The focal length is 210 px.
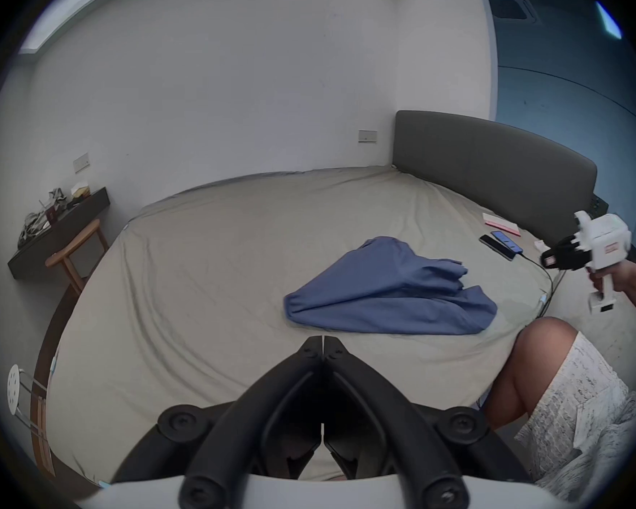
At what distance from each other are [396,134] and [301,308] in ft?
5.34

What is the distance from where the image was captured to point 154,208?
3.253 ft

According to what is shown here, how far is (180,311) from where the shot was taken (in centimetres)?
40.9

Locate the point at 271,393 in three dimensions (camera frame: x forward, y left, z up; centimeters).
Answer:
(6.2, 1.7, -5.0)

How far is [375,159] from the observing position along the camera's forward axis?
1.55 m

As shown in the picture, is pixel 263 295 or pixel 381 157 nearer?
pixel 263 295

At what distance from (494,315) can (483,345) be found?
0.322 feet

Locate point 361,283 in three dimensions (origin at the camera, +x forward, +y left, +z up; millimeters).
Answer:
(423, -91, -61)

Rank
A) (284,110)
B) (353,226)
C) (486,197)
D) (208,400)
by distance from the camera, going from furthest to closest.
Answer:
(284,110) → (486,197) → (353,226) → (208,400)

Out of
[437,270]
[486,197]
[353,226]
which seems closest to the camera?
[437,270]

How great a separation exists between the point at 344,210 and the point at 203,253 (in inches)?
22.03

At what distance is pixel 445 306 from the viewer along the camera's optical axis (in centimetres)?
37.0

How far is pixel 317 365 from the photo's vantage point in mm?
85

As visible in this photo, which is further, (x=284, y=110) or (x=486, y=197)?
(x=284, y=110)

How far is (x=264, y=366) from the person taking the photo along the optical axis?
0.32m

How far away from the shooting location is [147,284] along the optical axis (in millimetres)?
472

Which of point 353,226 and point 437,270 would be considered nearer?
point 437,270

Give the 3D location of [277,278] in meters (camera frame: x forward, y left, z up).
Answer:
(0.506, 0.100, -0.061)

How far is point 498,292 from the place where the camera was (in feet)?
1.38

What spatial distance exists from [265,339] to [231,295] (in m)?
0.15

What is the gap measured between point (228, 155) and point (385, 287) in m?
1.27

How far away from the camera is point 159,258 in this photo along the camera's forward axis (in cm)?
57.5

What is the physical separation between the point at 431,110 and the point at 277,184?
3.956 feet
